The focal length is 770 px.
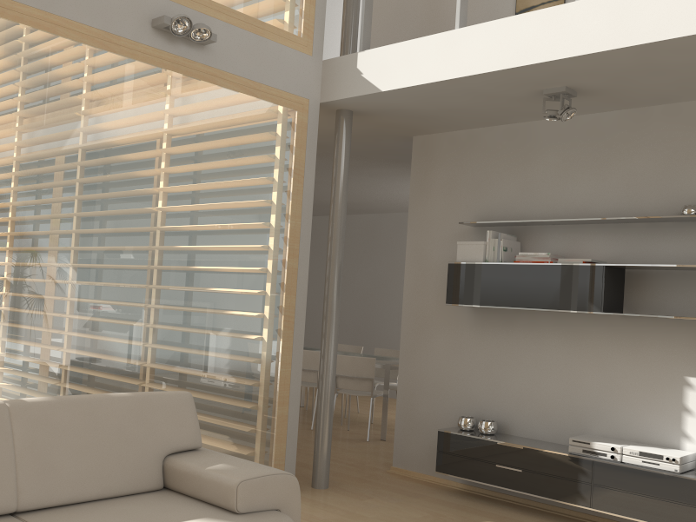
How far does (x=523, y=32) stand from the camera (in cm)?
431

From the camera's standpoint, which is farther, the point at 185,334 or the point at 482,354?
the point at 482,354

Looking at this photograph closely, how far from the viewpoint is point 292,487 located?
3.34m

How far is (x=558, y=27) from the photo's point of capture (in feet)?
13.7

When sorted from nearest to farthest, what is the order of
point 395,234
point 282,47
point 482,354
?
point 282,47
point 482,354
point 395,234

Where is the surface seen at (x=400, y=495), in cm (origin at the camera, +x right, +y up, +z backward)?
(36, -164, -533)

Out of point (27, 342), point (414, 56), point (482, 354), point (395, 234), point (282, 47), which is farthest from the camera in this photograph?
point (395, 234)

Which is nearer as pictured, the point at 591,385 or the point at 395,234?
the point at 591,385

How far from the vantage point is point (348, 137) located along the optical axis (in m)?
5.54

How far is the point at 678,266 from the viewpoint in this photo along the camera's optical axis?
4379 millimetres

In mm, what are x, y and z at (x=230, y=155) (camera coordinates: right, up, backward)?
(-731, 661, -4870)

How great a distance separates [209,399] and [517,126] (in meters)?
2.88

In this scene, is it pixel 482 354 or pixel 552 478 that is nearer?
pixel 552 478

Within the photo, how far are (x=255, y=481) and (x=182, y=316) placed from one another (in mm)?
1656

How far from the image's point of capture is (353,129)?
6170mm

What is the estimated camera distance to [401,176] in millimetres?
8189

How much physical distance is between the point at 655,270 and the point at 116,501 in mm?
3418

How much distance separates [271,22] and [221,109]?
2.44 feet

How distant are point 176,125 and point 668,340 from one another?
325 centimetres

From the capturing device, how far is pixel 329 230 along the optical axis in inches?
217

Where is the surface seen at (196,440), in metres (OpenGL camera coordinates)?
(-0.71, -0.84, -3.62)

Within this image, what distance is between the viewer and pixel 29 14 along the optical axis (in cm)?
396

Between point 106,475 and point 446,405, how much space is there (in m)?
3.09
